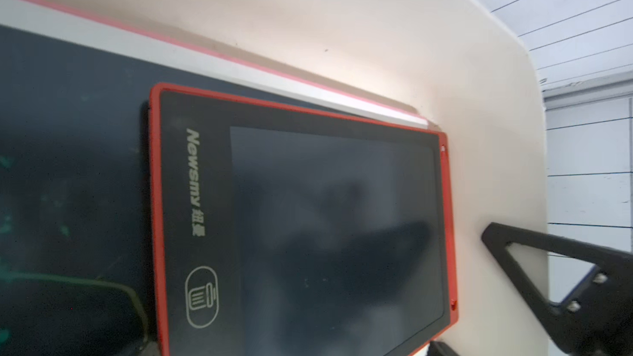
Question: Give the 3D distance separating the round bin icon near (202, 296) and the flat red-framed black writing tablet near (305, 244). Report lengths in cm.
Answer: 5.3 centimetres

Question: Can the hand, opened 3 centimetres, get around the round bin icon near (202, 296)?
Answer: yep

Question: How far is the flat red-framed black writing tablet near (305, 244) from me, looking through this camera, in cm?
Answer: 14.0 centimetres

